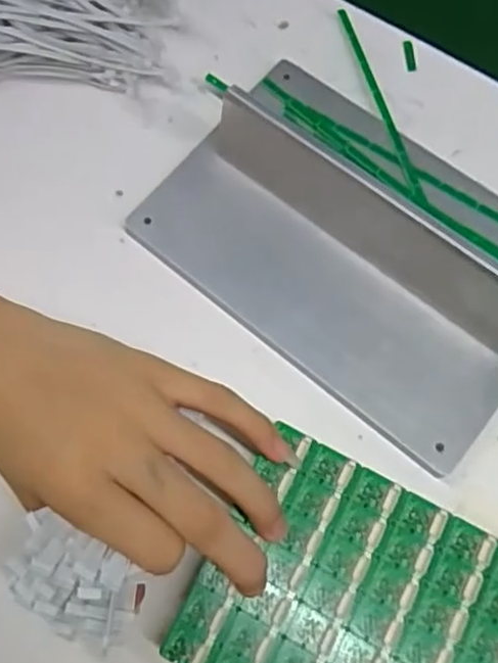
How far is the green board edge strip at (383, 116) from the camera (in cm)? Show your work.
Edge pixels: (341, 8), (423, 207)
Real size ≈ 11.8 cm
Size in the image = √((423 − 341)² + (207 − 8)²) = 215 px
Focal length ≈ 670 px
Depth = focal length × real size / size in the image = 670 × 11.8 / 215 = 36.8 cm
